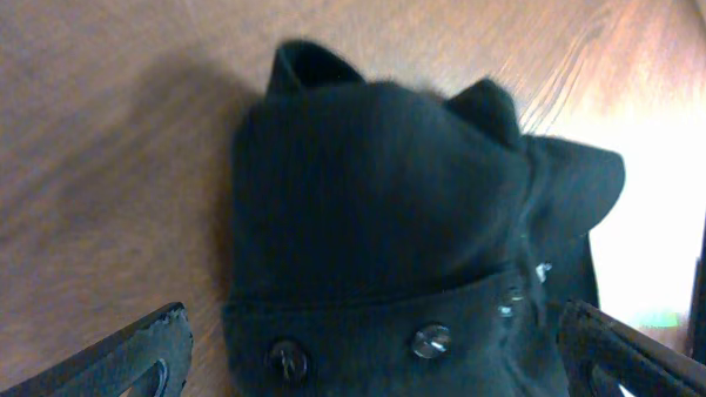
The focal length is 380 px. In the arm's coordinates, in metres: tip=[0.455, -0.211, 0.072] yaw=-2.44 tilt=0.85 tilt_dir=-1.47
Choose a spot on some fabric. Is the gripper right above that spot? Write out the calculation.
Fabric: pixel (408, 207)
Where the gripper would land: (317, 309)
Offset right in the picture ≈ 0.024 m
Offset up in the picture ≈ 0.033 m
Picture right, in the arm's axes = (cos(yaw), sin(yaw)) = (cos(-2.44), sin(-2.44)) = (-0.764, -0.645)
Picture up, in the arm's axes = (-sin(yaw), cos(yaw)) = (0.645, -0.764)
Move = offset right × picture right + offset up × picture up = 0.024 × (-0.764, -0.645) + 0.033 × (0.645, -0.764) = (0.003, -0.041) m
New position = tip + move = (0.455, -0.211) + (0.003, -0.041) = (0.458, -0.252) m
Length of the move = √(0.003² + (-0.041)²) = 0.041 m
Lined up (within 0.02 m)? 0.041 ≥ 0.02, so no
